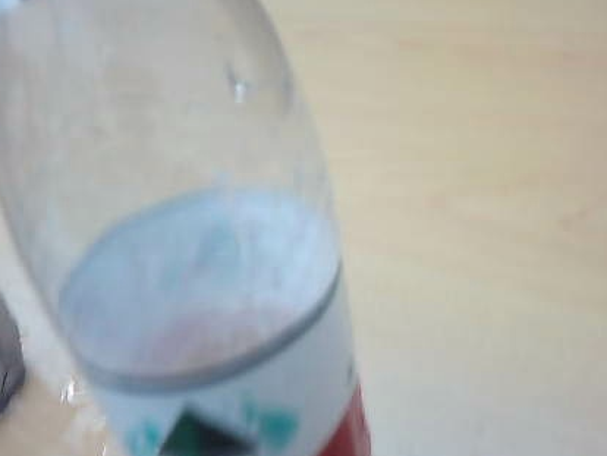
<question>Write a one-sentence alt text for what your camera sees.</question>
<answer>A blurry close-up of a clear plastic bottle with a wraparound label, against a light wood-grain surface.</answer>
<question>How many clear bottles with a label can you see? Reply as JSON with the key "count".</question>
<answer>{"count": 1}</answer>
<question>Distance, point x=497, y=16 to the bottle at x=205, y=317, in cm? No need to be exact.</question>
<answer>54 centimetres</answer>
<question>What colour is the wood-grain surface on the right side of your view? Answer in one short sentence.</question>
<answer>It is a pale beige, light-wood colour.</answer>
